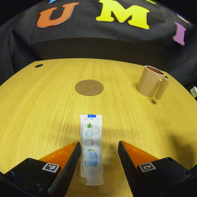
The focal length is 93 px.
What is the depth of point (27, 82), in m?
0.303
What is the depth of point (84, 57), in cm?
57.2
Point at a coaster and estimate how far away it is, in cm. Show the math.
Pixel: (89, 87)
Endpoints: (74, 87), (103, 87)
Size in the image = 103 - 74 = 29 px
Real size ~ 9.6 cm
Depth = focal length * real size / size in the image = 93 * 9.6 / 29 = 30.8 cm
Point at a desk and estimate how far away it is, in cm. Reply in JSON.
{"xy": [31, 115], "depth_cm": 19.1}
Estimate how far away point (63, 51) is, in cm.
51.5
